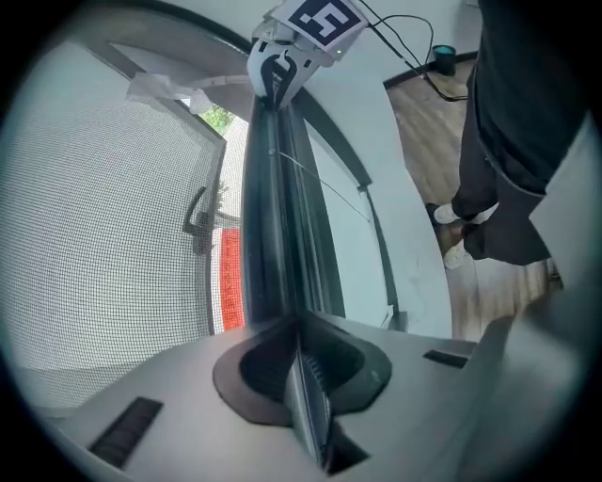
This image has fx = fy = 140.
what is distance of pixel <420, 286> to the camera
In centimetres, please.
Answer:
67.3 cm
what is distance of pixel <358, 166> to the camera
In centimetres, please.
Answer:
78.3 cm
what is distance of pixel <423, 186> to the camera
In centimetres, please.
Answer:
76.5 cm
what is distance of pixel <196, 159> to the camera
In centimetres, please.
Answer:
37.4 cm
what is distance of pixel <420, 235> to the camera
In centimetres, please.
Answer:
71.6 cm
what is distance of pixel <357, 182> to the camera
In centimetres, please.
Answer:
93.2 cm
